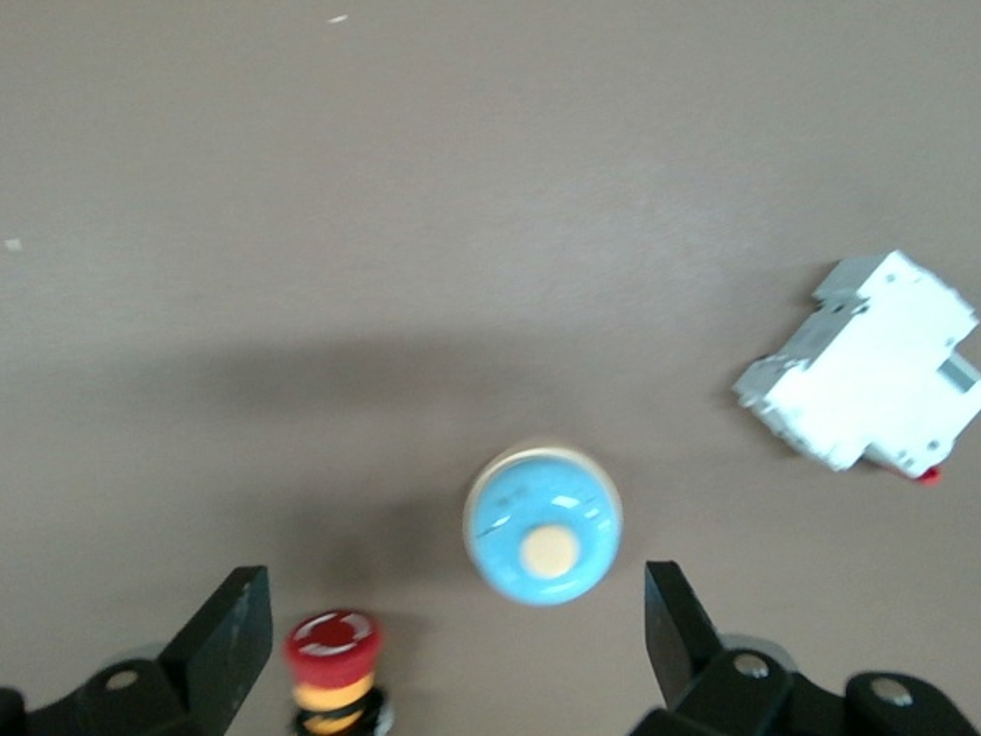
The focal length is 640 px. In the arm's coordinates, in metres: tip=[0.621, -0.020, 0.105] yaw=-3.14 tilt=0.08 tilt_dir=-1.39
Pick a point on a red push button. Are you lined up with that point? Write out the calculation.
Red push button: pixel (333, 646)
Spot straight below the gripper: (475, 471)
Offset right in the image ≈ -0.057 m
Offset up in the image ≈ -0.065 m
Image right, in the arm's axes = (cos(yaw), sin(yaw)) = (cos(-3.14), sin(-3.14)) = (-1.000, -0.002)
Image up, in the arm's axes = (-sin(yaw), cos(yaw)) = (0.002, -1.000)
Move = offset right × image right + offset up × image up = -0.057 × (-1.000, -0.002) + (-0.065) × (0.002, -1.000) = (0.057, 0.065) m
Target = tip + move = (0.621, -0.020) + (0.057, 0.065) = (0.678, 0.045) m
Distance to move = √(0.057² + 0.065²) = 0.086 m
Lined up (within 0.02 m)? 0.086 ≥ 0.02, so no
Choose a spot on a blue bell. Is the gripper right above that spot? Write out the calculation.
Blue bell: pixel (542, 527)
Spot straight below the gripper: (475, 471)
Offset right in the image ≈ 0.026 m
Offset up in the image ≈ -0.012 m
Image right, in the arm's axes = (cos(yaw), sin(yaw)) = (cos(-3.14), sin(-3.14)) = (-1.000, -0.002)
Image up, in the arm's axes = (-sin(yaw), cos(yaw)) = (0.002, -1.000)
Move = offset right × image right + offset up × image up = 0.026 × (-1.000, -0.002) + (-0.012) × (0.002, -1.000) = (-0.026, 0.012) m
Target = tip + move = (0.621, -0.020) + (-0.026, 0.012) = (0.595, -0.008) m
Distance to move = √((-0.026)² + 0.012²) = 0.029 m
Lined up (within 0.02 m)? 0.029 ≥ 0.02, so no
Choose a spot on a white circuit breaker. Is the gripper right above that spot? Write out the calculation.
White circuit breaker: pixel (864, 366)
Spot straight below the gripper: (475, 471)
Offset right in the image ≈ 0.148 m
Offset up in the image ≈ 0.046 m
Image right, in the arm's axes = (cos(yaw), sin(yaw)) = (cos(-3.14), sin(-3.14)) = (-1.000, -0.002)
Image up, in the arm's axes = (-sin(yaw), cos(yaw)) = (0.002, -1.000)
Move = offset right × image right + offset up × image up = 0.148 × (-1.000, -0.002) + 0.046 × (0.002, -1.000) = (-0.148, -0.046) m
Target = tip + move = (0.621, -0.020) + (-0.148, -0.046) = (0.473, -0.066) m
Distance to move = √((-0.148)² + (-0.046)²) = 0.155 m
Lined up (within 0.02 m)? 0.155 ≥ 0.02, so no
